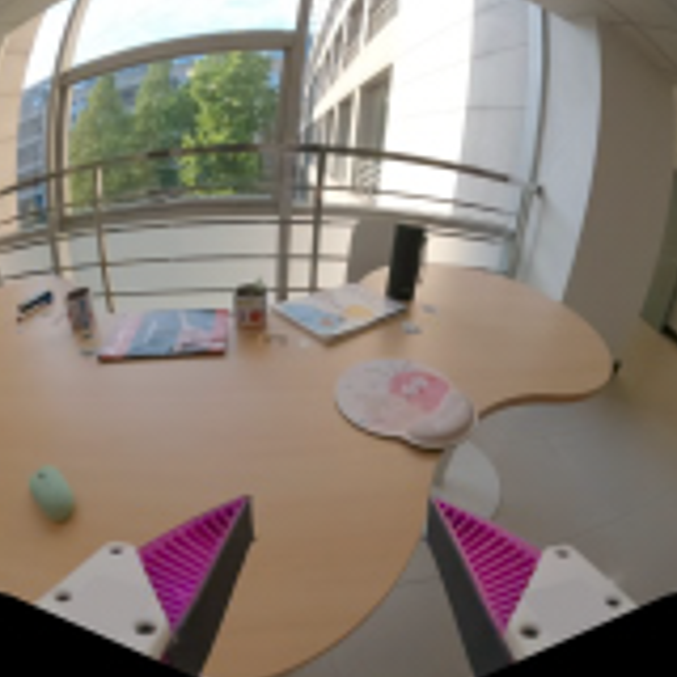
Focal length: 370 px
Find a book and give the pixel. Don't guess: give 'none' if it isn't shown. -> (349,306)
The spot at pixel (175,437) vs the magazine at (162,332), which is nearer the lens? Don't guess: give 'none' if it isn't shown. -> the spot at pixel (175,437)
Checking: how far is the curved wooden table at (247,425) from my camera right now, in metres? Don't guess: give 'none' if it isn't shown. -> 0.53 meters
